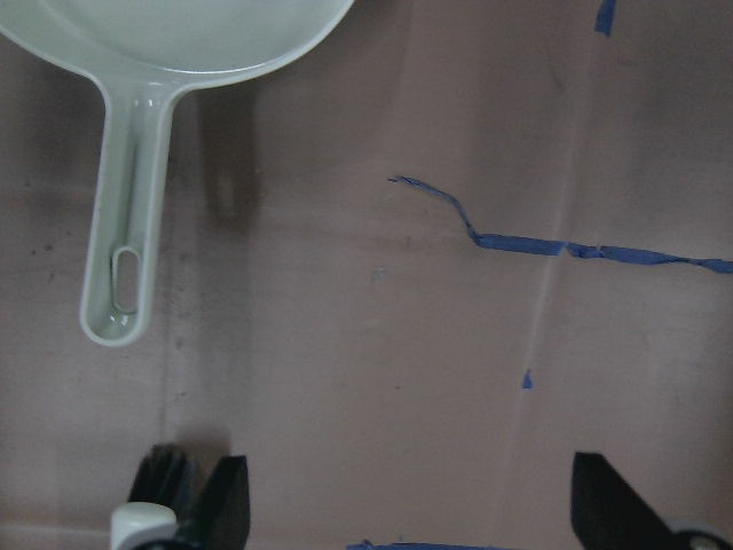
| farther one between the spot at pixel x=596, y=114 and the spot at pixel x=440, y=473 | spot at pixel x=440, y=473 |
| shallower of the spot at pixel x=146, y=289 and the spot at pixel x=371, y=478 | spot at pixel x=146, y=289 |
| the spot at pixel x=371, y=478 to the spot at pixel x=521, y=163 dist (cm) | 24 |
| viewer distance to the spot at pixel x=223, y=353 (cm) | 36 |
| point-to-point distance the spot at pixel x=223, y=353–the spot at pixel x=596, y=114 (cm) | 29 |
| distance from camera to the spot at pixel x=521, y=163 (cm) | 34 |
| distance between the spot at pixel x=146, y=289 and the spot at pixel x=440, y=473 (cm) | 25 |
